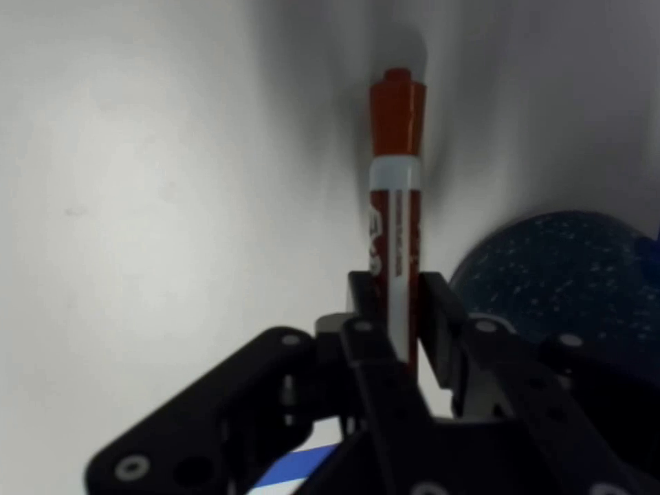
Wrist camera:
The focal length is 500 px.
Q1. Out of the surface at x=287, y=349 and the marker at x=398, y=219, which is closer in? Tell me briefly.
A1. The surface at x=287, y=349 is nearer.

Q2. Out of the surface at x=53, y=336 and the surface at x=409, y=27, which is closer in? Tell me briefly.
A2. The surface at x=409, y=27 is nearer.

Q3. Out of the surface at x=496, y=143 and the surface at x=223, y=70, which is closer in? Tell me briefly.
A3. The surface at x=223, y=70 is nearer.

